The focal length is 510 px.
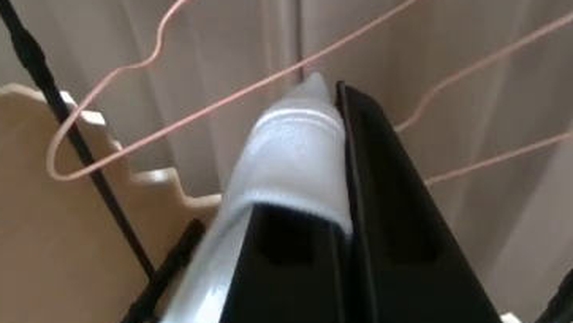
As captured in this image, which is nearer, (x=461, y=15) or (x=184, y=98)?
(x=461, y=15)

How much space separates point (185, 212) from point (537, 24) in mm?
1005

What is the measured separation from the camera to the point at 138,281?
1269mm

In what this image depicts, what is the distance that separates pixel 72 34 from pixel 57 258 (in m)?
0.612

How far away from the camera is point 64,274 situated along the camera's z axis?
1.285 meters

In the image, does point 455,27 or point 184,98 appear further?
point 184,98

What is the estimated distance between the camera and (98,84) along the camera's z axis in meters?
1.079

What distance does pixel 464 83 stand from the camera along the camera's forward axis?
0.701m

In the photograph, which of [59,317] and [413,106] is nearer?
[413,106]

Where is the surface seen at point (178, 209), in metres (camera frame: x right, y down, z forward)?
(-0.288, 0.126, 1.370)

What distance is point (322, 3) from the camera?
0.685 m

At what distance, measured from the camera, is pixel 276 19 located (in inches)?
29.37

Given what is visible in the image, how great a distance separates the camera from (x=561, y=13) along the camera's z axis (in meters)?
0.557

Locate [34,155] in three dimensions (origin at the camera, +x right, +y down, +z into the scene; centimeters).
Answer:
(-73.7, -1.7, 149.0)

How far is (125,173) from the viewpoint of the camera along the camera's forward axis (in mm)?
1443

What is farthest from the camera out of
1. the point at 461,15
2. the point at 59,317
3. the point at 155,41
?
the point at 59,317

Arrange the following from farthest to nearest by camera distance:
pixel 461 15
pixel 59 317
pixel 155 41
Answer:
1. pixel 59 317
2. pixel 155 41
3. pixel 461 15

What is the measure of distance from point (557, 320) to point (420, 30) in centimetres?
37.4

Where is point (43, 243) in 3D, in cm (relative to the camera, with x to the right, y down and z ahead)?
(-62.7, 20.9, 133.3)

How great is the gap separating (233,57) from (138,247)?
63.8 centimetres

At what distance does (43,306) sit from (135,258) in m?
0.233

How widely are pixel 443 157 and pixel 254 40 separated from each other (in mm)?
370

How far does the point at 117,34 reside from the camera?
93.3cm
